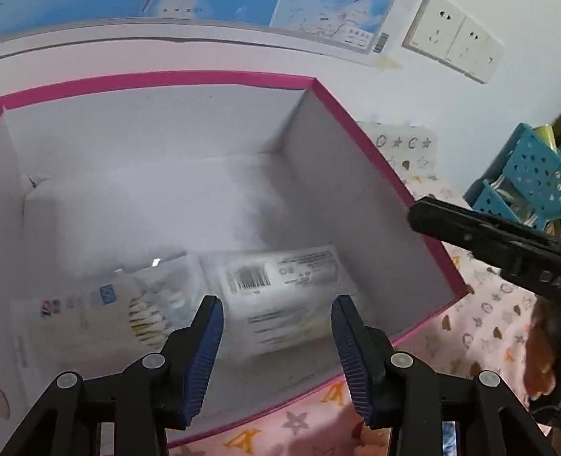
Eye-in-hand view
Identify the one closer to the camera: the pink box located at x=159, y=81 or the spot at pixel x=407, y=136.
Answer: the pink box located at x=159, y=81
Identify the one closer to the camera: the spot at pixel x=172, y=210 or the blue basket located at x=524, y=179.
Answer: the spot at pixel x=172, y=210
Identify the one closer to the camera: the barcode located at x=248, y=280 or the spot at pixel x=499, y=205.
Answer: the barcode located at x=248, y=280
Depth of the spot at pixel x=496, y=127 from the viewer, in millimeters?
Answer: 545 millimeters
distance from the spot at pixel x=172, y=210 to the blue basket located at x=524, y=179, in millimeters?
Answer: 843 millimeters
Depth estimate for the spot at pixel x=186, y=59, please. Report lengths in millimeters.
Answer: 236 millimeters
